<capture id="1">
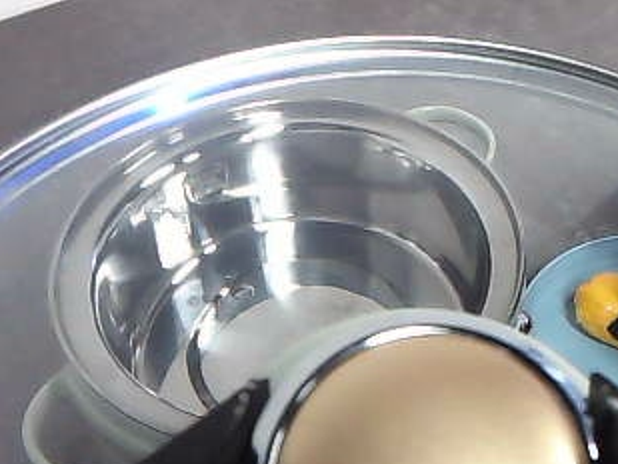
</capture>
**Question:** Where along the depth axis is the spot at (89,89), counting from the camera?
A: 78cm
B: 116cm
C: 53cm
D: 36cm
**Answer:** A

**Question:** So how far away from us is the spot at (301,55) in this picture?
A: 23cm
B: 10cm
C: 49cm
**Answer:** A

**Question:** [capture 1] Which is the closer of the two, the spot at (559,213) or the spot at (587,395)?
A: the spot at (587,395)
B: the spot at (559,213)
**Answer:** A

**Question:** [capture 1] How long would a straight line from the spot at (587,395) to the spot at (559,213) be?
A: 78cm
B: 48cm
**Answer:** B

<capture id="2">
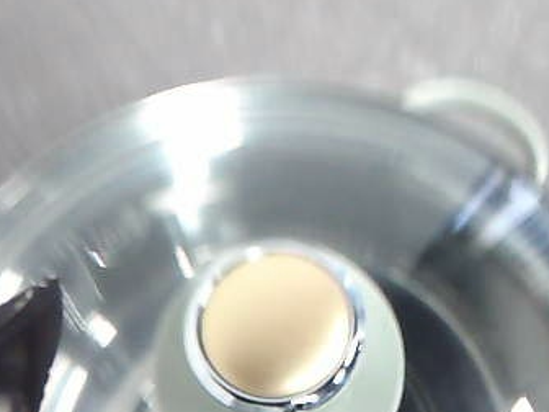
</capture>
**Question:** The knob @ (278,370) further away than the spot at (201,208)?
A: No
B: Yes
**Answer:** A

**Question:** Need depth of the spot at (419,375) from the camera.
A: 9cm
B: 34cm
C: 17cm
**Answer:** B

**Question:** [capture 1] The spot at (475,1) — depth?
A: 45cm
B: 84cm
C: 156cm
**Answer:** B

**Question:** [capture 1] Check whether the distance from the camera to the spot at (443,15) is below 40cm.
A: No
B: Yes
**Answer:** A

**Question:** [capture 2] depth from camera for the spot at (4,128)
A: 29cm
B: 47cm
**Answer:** B

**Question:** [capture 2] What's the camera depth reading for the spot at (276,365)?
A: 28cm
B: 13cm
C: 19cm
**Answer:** C

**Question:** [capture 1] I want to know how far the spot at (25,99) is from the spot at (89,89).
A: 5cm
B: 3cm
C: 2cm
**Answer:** A

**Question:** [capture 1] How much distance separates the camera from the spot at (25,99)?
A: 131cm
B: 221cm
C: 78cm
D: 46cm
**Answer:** C

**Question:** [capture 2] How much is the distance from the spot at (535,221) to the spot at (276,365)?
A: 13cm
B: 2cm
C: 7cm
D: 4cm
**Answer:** A

